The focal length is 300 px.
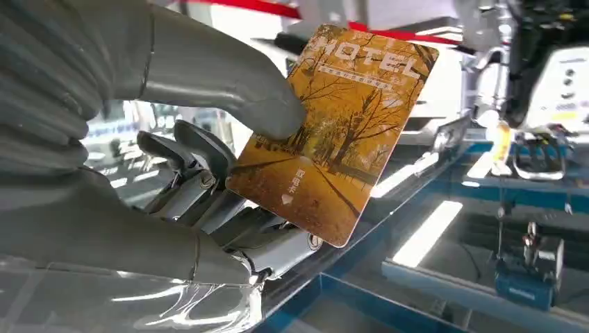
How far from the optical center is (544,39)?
55.16 inches

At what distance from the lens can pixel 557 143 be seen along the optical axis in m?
1.539

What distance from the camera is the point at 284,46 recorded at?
1.050 metres

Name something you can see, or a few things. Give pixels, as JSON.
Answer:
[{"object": "orange card", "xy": [334, 132]}]
